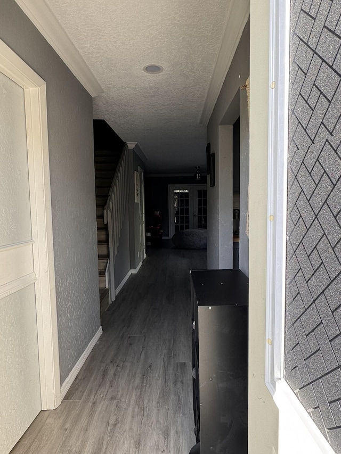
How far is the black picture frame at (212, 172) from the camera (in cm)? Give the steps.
Edges: (212, 152), (212, 187)
Real size ≈ 38.5 cm
Size in the image = 187 - 152 = 35 px
Focal length ≈ 280 px
Depth = focal length × real size / size in the image = 280 × 38.5 / 35 = 308.0 cm
